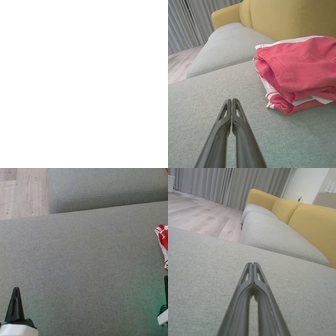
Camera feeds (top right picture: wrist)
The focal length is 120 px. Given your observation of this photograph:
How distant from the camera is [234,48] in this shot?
2.195 feet

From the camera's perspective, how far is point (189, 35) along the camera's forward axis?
316.3 cm

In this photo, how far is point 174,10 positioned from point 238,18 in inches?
73.91

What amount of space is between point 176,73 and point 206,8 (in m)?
2.26

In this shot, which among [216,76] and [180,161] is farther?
[216,76]

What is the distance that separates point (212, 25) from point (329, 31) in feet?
10.91

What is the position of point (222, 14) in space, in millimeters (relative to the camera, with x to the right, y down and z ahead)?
(-621, -1452, 2432)

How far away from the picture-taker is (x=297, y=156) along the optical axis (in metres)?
0.14

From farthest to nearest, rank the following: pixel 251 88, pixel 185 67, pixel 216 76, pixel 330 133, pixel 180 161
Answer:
1. pixel 185 67
2. pixel 216 76
3. pixel 251 88
4. pixel 330 133
5. pixel 180 161

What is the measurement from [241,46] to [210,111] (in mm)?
524

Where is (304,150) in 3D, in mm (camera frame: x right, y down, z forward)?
(63, 82, 146)

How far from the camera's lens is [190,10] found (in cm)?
292.5

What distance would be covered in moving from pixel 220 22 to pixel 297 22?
2.38 meters

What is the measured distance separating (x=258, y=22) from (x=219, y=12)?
69.45 inches

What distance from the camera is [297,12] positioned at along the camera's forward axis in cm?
53.2

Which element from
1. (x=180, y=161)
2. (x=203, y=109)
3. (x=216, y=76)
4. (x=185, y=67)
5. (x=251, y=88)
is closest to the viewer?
(x=180, y=161)

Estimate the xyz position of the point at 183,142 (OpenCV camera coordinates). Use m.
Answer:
(-0.110, 0.095, 0.164)

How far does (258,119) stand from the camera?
191 millimetres

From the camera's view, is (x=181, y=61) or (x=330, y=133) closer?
(x=330, y=133)

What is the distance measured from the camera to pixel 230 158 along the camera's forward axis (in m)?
0.14

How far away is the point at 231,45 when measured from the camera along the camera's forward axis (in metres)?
0.72

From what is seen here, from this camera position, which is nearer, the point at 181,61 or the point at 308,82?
the point at 308,82

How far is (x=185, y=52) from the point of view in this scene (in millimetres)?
2958
